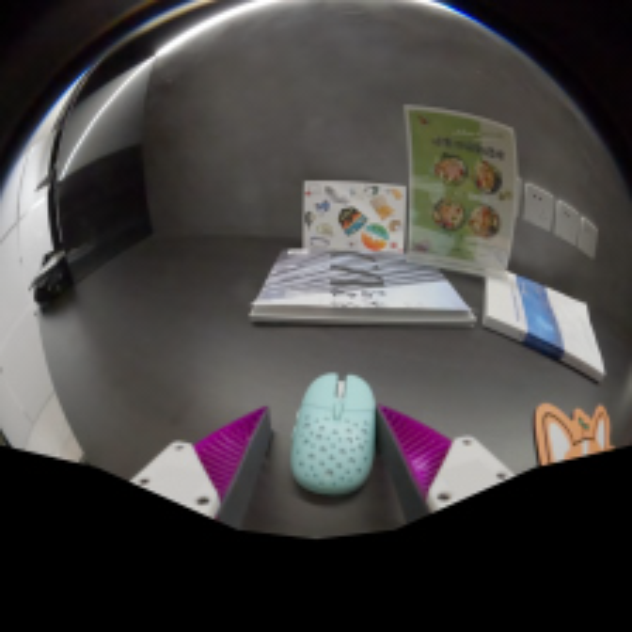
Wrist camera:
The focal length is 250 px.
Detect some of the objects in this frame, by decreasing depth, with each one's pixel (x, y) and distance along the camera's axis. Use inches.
white hardcover book: [303, 286], 14.4 in
green food leaflet: [464, 176], 12.5 in
mint green computer mouse: [334, 433], 5.4 in

